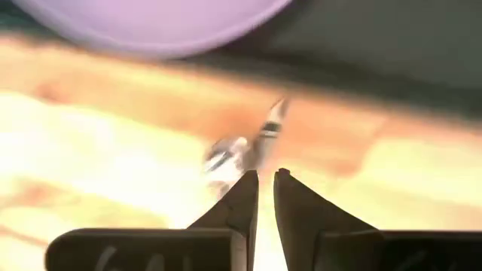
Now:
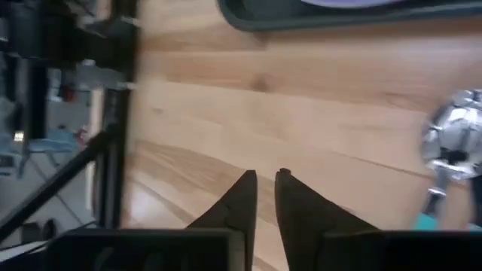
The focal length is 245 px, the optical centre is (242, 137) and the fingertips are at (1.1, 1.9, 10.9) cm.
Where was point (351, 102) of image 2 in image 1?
[148, 127]
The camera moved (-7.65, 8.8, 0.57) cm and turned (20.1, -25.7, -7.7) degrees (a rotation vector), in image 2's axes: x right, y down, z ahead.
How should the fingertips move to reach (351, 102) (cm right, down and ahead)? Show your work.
Same point in image 1: (148, 127)
Lens distortion: small
With the camera's turn undone = (148, 127) rotated by (-20.1, 25.7, 7.7) degrees = (258, 209)
Disparity in y = 209 − 102 = 107 px
Pixels from centre = 209 − 137 = 72 px
Depth = (focal length × move down − pixels from centre × move ahead) / disparity = (245 × 8.8 − 72 × 0.57) / 107 = (2156 − 41.04) / 107 = 2114.96 / 107 = 19.8 cm
Right of the camera = (x − centre x) × depth / focal length = (351 − 242) × 19.8 / 245 = 8.8 cm
Down from the camera = (y − centre y) × depth / focal length = (102 − 137) × 19.8 / 245 = -2.8 cm
Offset = (right, down, depth) − fingertips = (8.8, -2.8, 19.8) − (1.1, 1.9, 10.9) = (7.7, -4.7, 8.9) cm
Between the fingers? no
